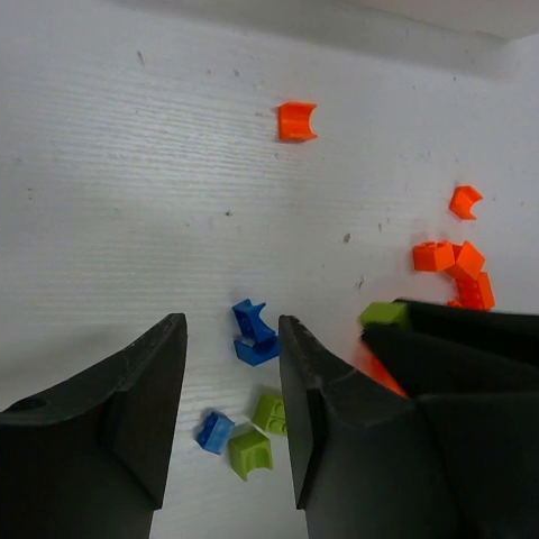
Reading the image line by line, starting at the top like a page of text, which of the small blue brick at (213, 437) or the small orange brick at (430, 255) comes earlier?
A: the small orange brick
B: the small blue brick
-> A
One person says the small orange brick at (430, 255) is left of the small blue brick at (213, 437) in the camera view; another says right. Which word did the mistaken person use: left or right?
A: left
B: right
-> A
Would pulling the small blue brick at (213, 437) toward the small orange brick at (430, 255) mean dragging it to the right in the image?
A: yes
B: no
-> A
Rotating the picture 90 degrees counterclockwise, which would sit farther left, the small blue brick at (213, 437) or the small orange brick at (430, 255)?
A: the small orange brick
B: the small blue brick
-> A
